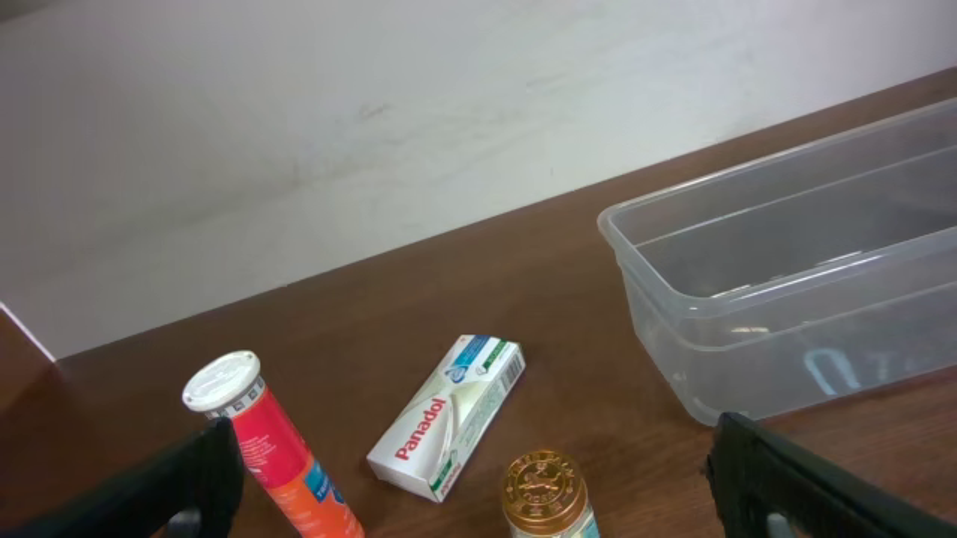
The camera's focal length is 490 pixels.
(1) The gold-lidded jar stays put; if you carried the white cap at <222, 380> there, would you move it right or left across the image?
a: right
b: left
Solution: a
(2) In the frame, which way do you look from the white cap at <222, 380> to find the gold-lidded jar: down or up?
a: down
b: up
Solution: a
(3) Hey, can you tell whether the gripper is left or right of the white Panadol box at <450, 414> in this picture?
a: left
b: right
Solution: b
(4) Is the white cap at <222, 380> closer to the camera or farther from it than the white Panadol box at <450, 414>?
a: closer
b: farther
Solution: a
(5) Is the white Panadol box at <450, 414> supposed to come closer to the camera or go farther from the camera to get to the gold-lidded jar?
a: farther
b: closer
Solution: b
